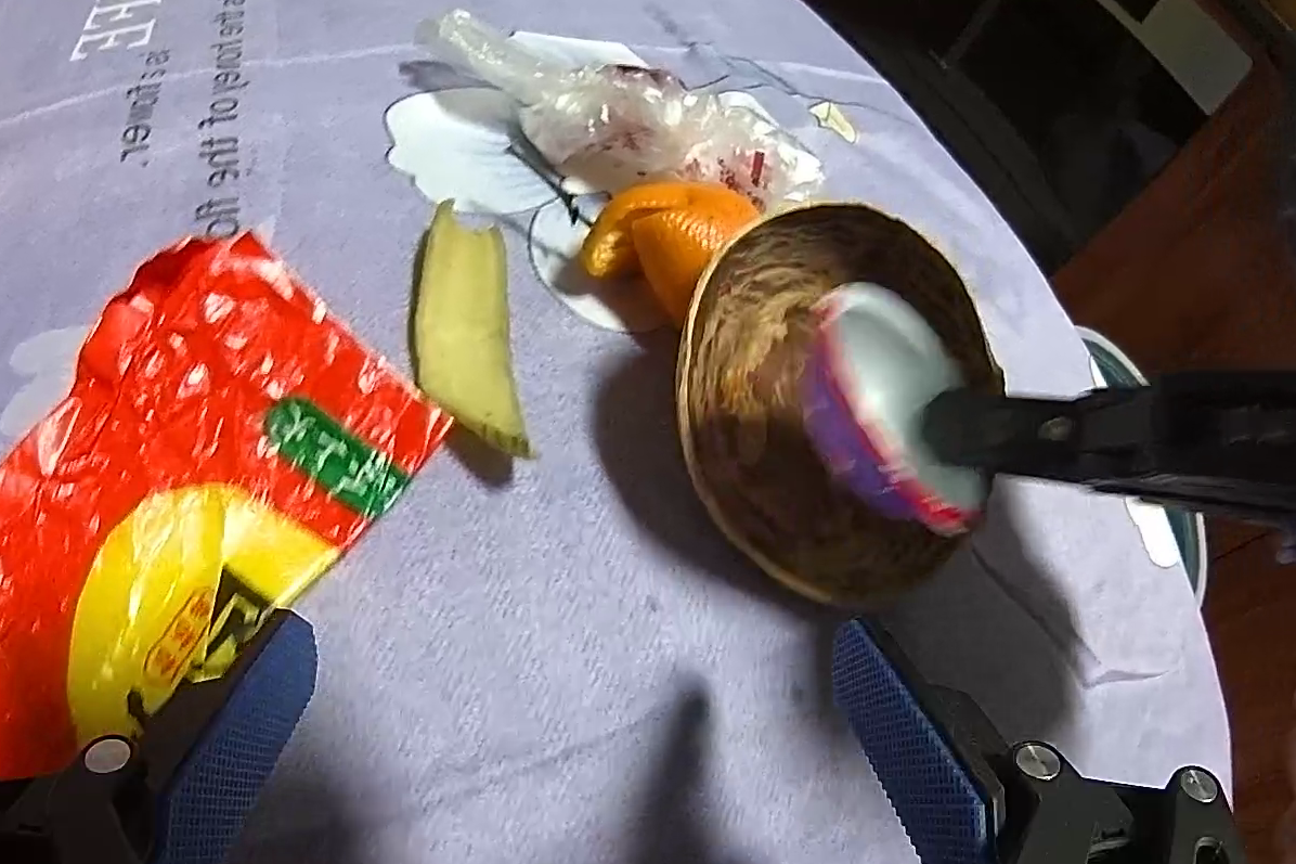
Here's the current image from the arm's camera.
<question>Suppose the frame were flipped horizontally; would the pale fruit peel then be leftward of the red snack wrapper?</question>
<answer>Yes</answer>
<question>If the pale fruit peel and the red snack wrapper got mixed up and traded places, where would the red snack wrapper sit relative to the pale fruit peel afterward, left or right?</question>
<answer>Right</answer>
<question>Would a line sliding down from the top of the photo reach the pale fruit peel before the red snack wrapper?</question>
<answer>Yes</answer>
